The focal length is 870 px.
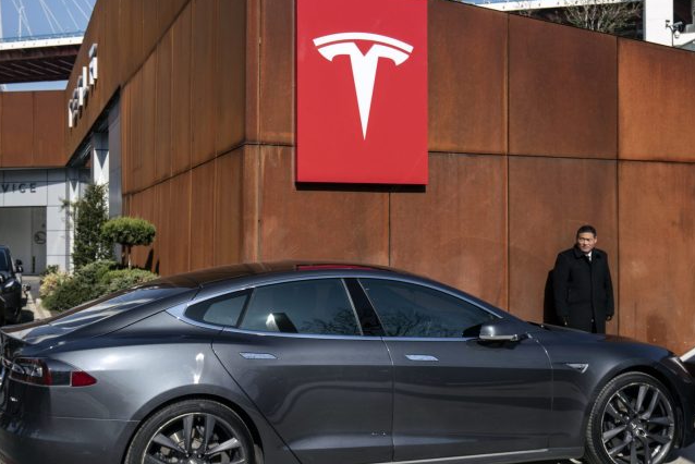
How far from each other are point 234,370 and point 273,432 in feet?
1.38

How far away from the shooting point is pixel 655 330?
34.6ft

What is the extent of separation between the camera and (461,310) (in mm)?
5498

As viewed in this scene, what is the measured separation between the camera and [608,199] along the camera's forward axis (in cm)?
1055

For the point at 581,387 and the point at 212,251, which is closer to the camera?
the point at 581,387

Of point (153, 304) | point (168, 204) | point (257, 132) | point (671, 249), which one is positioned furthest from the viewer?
point (168, 204)

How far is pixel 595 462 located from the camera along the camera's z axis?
5.68 metres

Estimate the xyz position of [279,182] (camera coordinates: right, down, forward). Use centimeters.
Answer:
(-70, -51, 890)

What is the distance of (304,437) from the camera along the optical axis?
4.85 metres

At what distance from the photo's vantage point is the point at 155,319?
477 cm

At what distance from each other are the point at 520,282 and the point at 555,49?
2778 millimetres

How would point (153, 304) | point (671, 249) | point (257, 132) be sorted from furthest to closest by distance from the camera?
1. point (671, 249)
2. point (257, 132)
3. point (153, 304)

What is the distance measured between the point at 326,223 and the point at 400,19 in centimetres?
235

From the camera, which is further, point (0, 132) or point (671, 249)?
point (0, 132)

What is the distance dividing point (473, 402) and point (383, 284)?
879 mm

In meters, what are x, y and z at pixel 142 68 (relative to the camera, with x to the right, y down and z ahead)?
(-3.95, -3.16, 16.52)

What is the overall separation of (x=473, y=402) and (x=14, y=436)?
261 cm

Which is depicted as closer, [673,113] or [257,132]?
[257,132]

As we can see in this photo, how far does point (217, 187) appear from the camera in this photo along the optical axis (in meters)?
10.0

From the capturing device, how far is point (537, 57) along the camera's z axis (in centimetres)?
1023

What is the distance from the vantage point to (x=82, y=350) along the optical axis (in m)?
4.50

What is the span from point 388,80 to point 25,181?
32104 millimetres

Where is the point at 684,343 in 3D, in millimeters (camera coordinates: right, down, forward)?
(4069, 1347, 10763)
